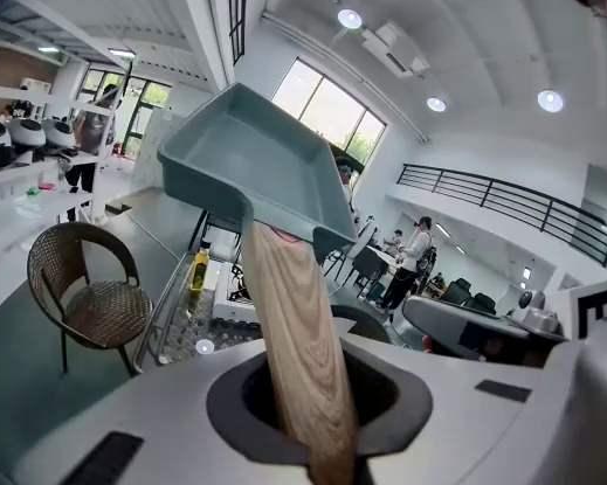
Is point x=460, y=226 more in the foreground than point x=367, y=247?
No

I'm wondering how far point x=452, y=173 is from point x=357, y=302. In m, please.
4.49 metres

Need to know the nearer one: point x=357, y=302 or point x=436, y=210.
Point x=357, y=302

